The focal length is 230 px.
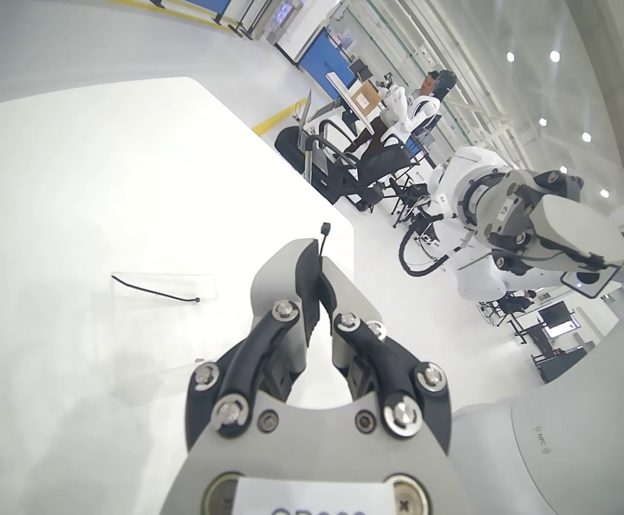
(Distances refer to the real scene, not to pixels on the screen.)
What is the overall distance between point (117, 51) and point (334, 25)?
4.74m

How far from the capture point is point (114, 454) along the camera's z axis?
157 mm

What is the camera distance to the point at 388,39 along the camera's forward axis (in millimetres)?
4470

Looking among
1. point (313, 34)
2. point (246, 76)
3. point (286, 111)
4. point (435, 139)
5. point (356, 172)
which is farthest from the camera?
point (435, 139)

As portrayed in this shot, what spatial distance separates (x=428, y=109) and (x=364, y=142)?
2.521 ft

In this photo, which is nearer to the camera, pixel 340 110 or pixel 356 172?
pixel 356 172

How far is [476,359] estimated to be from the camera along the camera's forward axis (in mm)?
3134

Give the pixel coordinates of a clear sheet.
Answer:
(189, 282)

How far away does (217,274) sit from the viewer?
0.31m

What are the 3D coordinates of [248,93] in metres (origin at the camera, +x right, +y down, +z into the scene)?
(-0.748, -1.761, 2.439)

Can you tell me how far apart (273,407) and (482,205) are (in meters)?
0.26

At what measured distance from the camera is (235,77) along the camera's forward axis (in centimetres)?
242.2

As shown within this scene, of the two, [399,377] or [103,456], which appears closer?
[399,377]

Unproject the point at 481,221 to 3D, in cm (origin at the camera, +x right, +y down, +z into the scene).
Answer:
(16.4, -3.6, 22.9)

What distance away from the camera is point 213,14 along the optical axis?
9.462 ft

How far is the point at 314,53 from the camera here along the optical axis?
14.698 feet

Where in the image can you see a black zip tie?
(322, 246)

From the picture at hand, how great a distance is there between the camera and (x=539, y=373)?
15.534 feet

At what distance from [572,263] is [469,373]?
3.45 m
